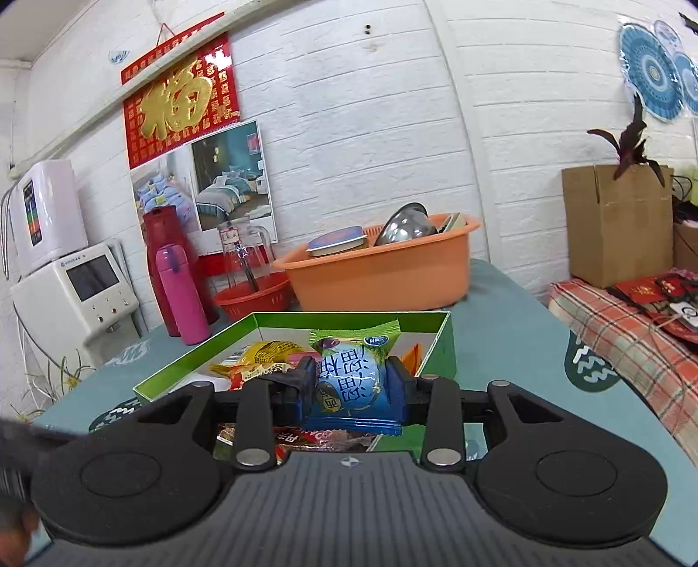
<question>I need to know: is pixel (527, 307) over 20 cm from the camera?</question>
<answer>yes</answer>
<question>please estimate depth for pixel (452, 244)
(Unit: cm)</question>
<answer>approximately 42 cm</answer>
<question>Checking: how far is pixel (258, 156) from my camera right now? (Unit: cm)</question>
<answer>approximately 63 cm</answer>
<question>Distance of pixel (364, 97) from camera < 20 cm?</question>
<answer>no</answer>
<question>depth check: pixel (448, 30) vs pixel (94, 316), which is farther</question>
<answer>pixel (94, 316)</answer>
<question>What's the depth of pixel (400, 100) in this frame? (Unit: cm)</question>
<answer>approximately 59 cm</answer>
